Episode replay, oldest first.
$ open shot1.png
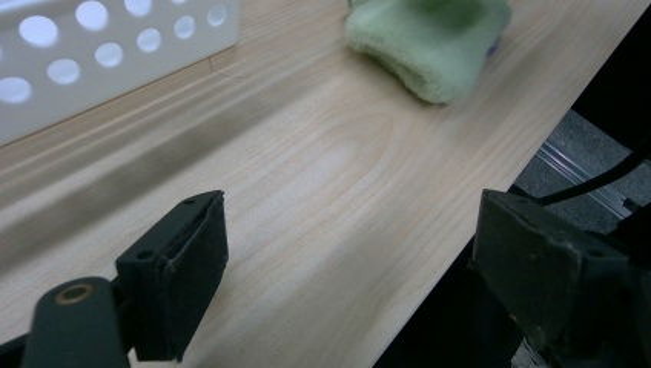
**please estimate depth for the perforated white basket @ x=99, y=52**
11.2 centimetres.

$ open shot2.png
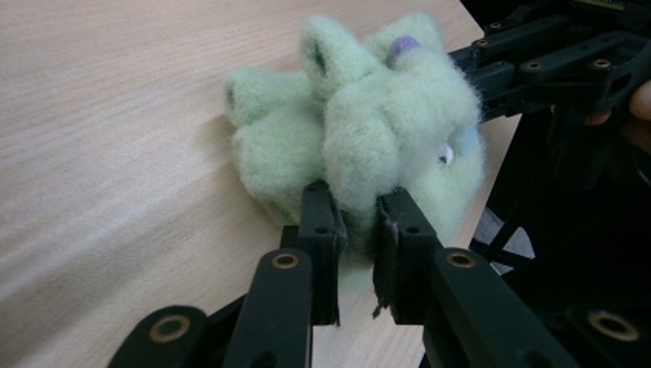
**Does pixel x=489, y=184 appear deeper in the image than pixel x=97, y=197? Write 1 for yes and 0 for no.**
1

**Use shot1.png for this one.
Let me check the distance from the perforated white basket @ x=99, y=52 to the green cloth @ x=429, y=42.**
13.4 centimetres.

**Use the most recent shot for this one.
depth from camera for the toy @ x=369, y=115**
7.9 centimetres.

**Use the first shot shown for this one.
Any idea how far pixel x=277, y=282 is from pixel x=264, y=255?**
1.0 centimetres.

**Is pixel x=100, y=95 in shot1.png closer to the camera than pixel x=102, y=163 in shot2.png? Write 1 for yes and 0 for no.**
0

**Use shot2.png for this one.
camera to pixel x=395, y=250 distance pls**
7.3 centimetres.

